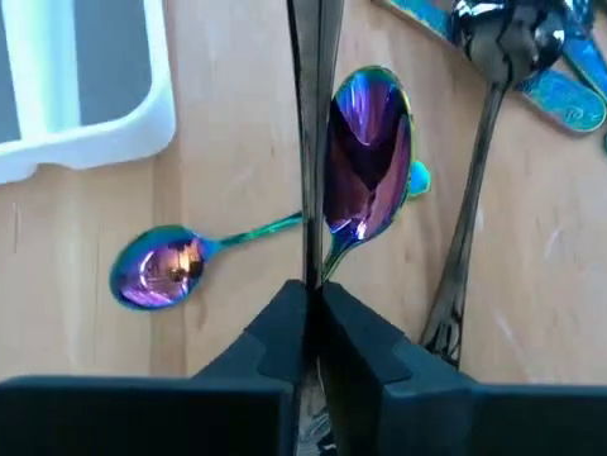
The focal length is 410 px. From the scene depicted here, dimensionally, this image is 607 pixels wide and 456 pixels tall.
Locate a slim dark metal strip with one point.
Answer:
(307, 139)

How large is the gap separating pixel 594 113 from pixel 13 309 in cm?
24.9

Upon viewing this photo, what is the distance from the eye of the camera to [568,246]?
0.17m

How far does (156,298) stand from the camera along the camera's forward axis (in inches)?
6.08

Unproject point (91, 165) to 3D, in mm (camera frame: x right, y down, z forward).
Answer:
(-91, -27, 168)

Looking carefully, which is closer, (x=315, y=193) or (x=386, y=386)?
(x=386, y=386)

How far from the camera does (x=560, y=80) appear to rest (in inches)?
6.91

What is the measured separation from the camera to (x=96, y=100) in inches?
6.77

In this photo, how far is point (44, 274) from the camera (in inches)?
6.31

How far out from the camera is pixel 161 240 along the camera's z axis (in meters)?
0.16

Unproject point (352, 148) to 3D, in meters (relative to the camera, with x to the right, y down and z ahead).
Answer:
(0.012, -0.019, 0.102)

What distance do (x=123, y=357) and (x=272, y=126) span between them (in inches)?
4.42

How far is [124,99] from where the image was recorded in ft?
0.56

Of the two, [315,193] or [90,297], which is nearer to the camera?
[315,193]

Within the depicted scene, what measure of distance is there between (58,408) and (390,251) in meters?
0.14

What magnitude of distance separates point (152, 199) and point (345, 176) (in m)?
0.10

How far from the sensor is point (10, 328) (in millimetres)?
155

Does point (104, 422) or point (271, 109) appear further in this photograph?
point (271, 109)
